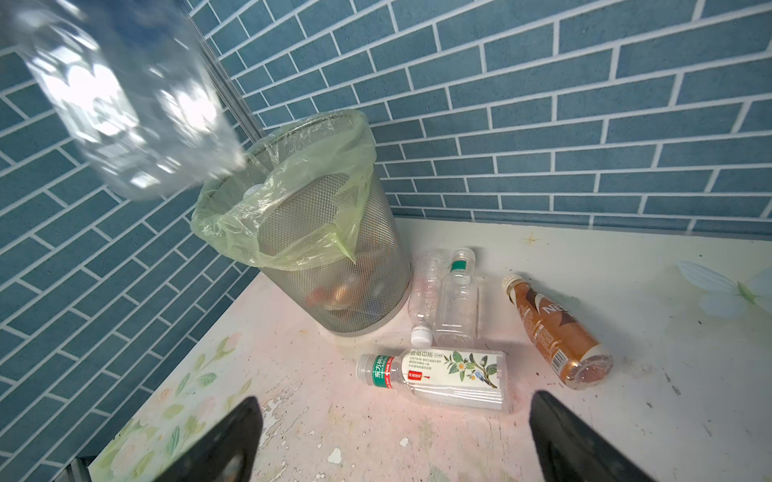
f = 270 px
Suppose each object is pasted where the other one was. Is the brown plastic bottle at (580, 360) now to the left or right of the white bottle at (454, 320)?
Left
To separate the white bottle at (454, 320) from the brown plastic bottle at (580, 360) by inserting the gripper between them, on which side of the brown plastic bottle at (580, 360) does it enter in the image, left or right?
Left
